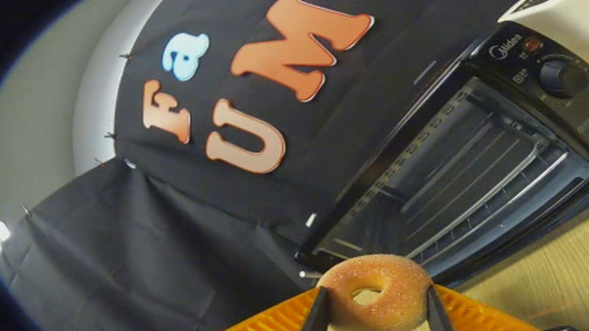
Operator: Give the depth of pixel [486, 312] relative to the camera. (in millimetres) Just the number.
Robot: 78
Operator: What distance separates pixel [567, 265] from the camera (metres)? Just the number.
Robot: 0.132
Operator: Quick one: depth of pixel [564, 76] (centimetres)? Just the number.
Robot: 10.7
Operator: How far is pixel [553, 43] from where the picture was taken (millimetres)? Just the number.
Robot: 106
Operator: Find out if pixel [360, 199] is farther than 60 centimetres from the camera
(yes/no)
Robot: no
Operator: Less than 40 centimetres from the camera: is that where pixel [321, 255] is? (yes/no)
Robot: yes
